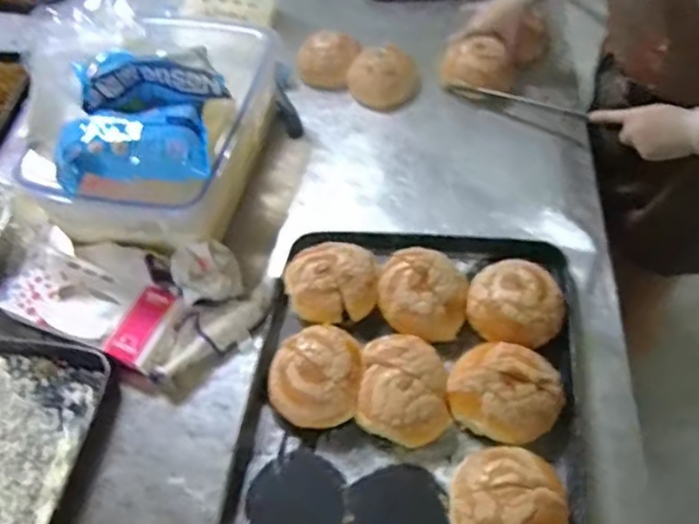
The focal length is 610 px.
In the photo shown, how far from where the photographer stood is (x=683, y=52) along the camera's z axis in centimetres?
79.4

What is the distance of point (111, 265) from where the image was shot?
871 mm

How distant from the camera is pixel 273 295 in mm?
849

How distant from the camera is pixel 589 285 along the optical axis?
82.8 centimetres

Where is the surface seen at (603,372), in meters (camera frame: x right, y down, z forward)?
(0.308, 0.134, 0.743)

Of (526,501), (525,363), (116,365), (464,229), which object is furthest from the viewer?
(464,229)

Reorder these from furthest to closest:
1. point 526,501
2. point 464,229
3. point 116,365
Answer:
point 464,229 > point 116,365 > point 526,501

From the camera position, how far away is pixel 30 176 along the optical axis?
850mm

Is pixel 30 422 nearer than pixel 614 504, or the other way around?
pixel 614 504

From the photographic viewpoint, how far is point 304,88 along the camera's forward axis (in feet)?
3.63

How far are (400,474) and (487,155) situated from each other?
1.709 feet

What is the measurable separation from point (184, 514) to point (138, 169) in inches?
16.90

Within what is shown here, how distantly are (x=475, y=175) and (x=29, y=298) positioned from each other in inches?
26.85

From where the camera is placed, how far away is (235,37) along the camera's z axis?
1018 mm

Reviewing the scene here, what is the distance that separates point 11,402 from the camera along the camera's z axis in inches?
31.02

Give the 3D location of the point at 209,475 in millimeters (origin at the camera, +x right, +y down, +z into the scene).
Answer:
(-169, 257, 737)

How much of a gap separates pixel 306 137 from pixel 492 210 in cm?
35.0

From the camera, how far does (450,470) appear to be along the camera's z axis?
706 mm

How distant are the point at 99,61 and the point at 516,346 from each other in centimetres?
66.5

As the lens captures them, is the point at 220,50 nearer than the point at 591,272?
No

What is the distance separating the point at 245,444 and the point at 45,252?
0.42 metres

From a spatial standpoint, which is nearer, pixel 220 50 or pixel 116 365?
pixel 116 365

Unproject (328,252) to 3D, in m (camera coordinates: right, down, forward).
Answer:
(-0.029, -0.014, 0.830)
